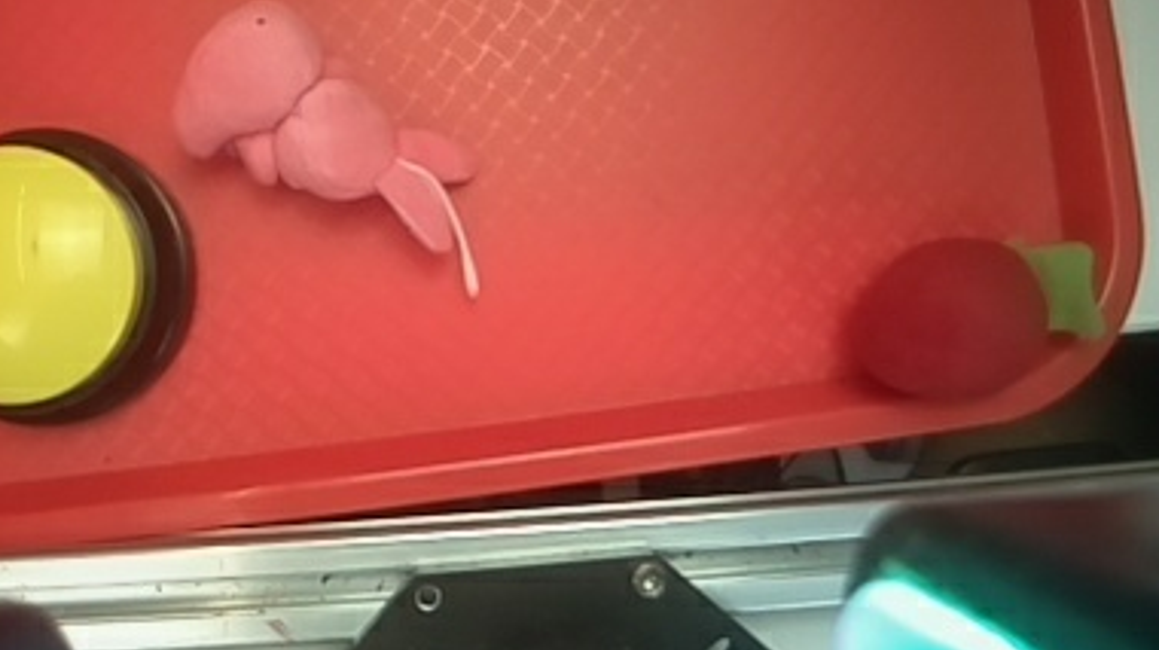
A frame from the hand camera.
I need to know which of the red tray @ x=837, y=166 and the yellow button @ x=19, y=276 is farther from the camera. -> red tray
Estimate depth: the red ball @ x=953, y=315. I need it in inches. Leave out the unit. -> 11
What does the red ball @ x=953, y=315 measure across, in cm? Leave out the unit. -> 5
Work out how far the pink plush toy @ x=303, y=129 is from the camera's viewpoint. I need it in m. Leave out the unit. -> 0.27
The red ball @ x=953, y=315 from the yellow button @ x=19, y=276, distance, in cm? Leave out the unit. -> 25
